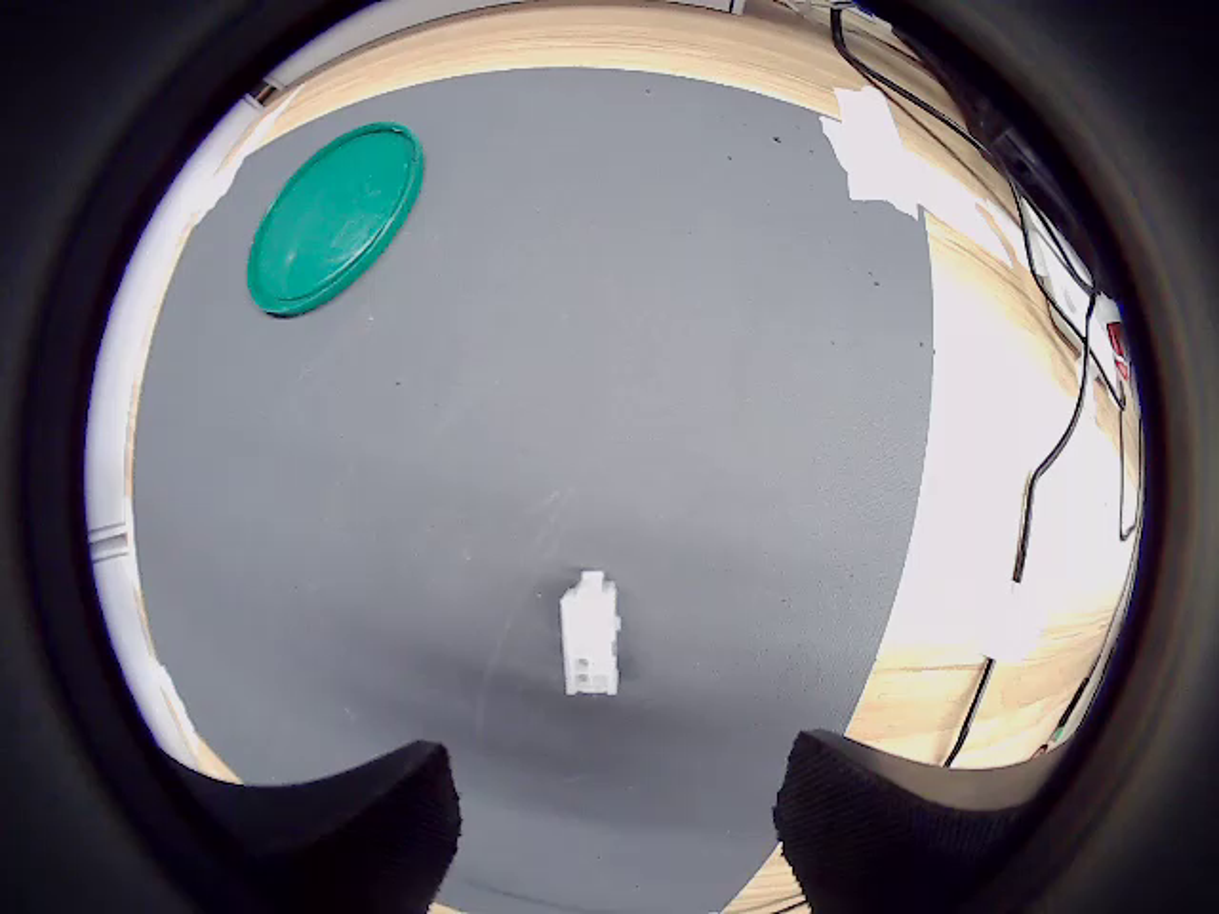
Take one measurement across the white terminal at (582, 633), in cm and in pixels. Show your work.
True size: about 1.3 cm
Endpoints: (562, 633), (618, 633)
Size in pixels = 618 - 562 = 56 px
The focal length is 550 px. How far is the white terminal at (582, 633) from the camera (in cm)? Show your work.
Distance = focal length * true size / size in pixels = 550 * 1.3 / 56 = 12.8 cm
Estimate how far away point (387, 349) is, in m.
0.141
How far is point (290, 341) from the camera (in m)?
0.144
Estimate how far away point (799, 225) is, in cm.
13.4
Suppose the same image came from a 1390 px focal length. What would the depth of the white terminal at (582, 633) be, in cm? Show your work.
Distance = focal length * true size / size in pixels = 1390 * 1.3 / 56 = 32.3 cm
